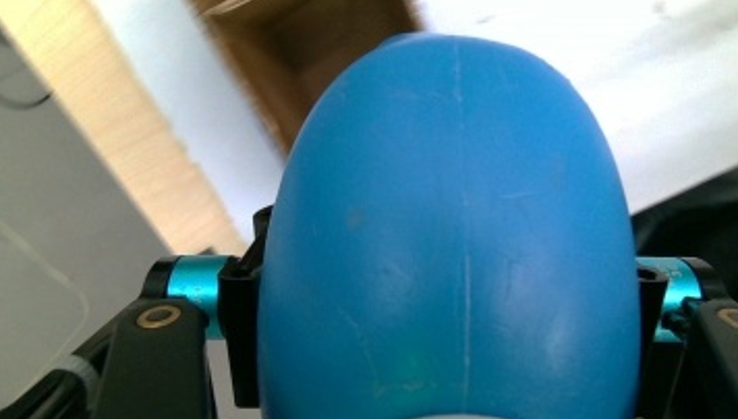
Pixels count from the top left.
In camera coordinates, pixel (42, 204) has a depth of 132.9 centimetres.
Seen from the camera, pixel (639, 166) lies at a depth of 40.5 centimetres.
Pixel (629, 61) lies at a distance from pixel (639, 166) of about 9.5 centimetres.
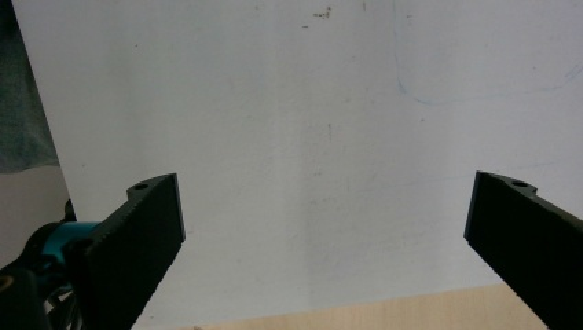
In camera coordinates, pixel (110, 76) has a depth of 24.7 centimetres.
Seen from the camera, pixel (299, 277) lies at a depth of 29.7 centimetres.
Pixel (299, 277) lies at a distance from pixel (490, 94) of about 24.8 centimetres.
